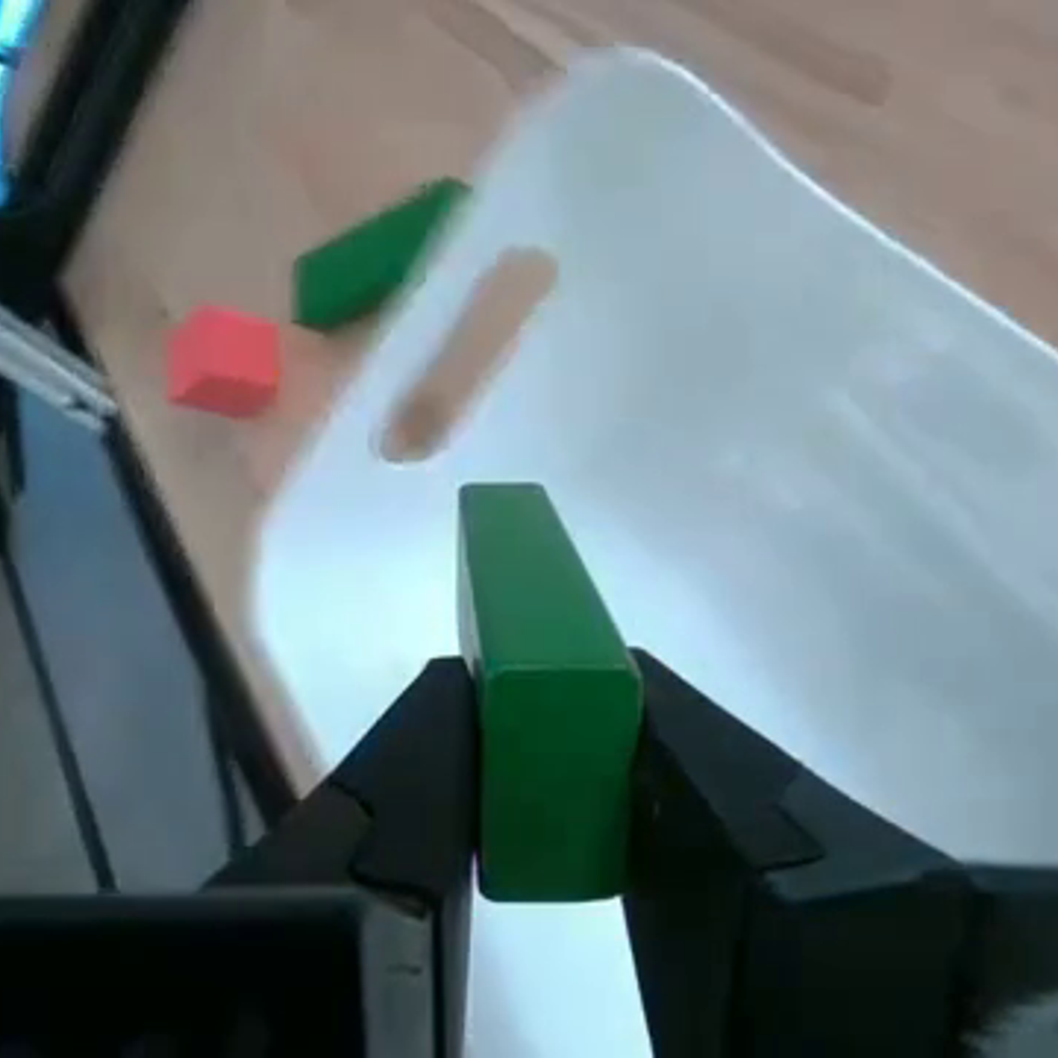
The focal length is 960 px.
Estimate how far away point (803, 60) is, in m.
0.226
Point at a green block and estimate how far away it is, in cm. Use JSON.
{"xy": [542, 683], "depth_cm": 8.5}
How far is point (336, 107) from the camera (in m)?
0.353
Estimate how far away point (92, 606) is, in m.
2.148
